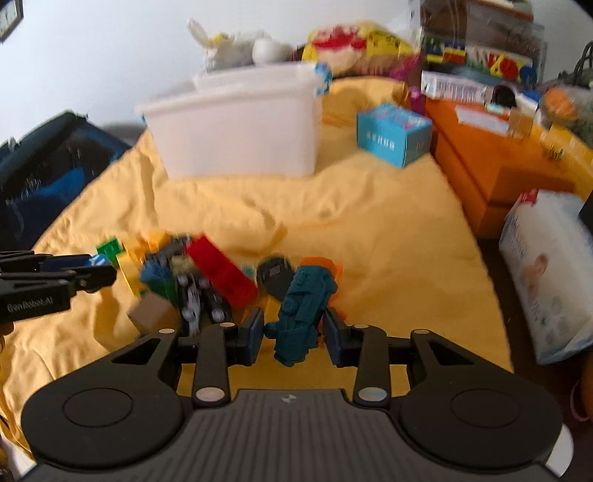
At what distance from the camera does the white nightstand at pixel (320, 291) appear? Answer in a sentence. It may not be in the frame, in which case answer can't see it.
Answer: can't see it
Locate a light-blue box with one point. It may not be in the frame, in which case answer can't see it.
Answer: (395, 134)
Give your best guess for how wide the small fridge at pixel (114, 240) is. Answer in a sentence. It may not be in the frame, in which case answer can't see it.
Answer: can't see it
